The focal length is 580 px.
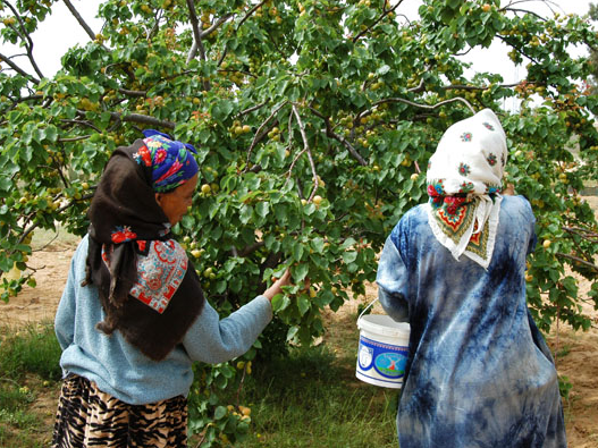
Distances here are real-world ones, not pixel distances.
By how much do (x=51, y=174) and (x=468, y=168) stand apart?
2588 millimetres

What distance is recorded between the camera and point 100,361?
165cm

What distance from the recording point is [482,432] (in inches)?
65.6

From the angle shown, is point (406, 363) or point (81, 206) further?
point (81, 206)

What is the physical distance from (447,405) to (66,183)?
2.50 meters

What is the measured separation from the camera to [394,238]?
1819mm

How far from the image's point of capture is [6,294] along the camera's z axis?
10.2 feet

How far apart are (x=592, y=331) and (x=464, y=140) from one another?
531 cm

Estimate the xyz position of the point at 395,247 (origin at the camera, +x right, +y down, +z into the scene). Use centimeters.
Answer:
(30, 7, 181)

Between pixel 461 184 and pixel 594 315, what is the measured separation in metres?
5.95

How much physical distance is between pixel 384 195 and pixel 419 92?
1295mm

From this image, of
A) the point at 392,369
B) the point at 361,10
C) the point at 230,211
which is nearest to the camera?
the point at 392,369

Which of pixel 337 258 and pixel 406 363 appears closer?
pixel 406 363

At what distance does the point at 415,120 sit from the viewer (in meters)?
4.09

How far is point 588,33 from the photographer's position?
410 centimetres

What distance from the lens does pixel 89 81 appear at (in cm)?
315

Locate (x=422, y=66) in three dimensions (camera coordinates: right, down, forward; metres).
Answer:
(0.92, -1.17, 4.30)

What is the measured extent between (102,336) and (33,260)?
8.52 metres

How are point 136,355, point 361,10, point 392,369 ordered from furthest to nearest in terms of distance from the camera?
point 361,10
point 392,369
point 136,355

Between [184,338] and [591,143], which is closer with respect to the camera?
[184,338]

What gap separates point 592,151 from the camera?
12.8ft

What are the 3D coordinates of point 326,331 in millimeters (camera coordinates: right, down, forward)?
(269, 1062, 5733)

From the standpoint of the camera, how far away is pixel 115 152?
1592mm
